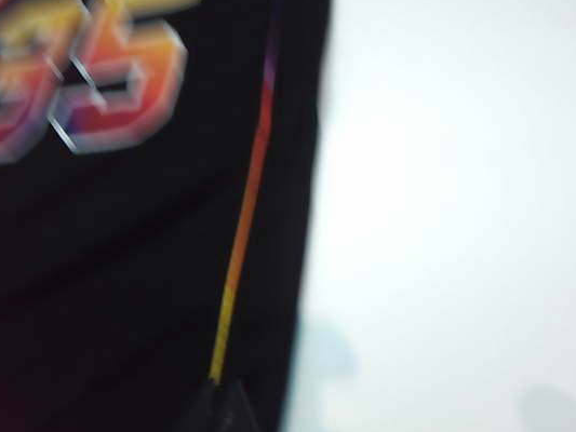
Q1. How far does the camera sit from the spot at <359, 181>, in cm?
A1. 26.9 cm.

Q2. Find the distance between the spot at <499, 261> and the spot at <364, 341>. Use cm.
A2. 7.2 cm.

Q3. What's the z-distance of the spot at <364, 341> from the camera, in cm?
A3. 23.3 cm.

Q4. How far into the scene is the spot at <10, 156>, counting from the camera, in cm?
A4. 37.7 cm.

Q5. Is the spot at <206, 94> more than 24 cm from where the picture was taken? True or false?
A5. True.

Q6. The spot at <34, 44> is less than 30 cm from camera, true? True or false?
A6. False.

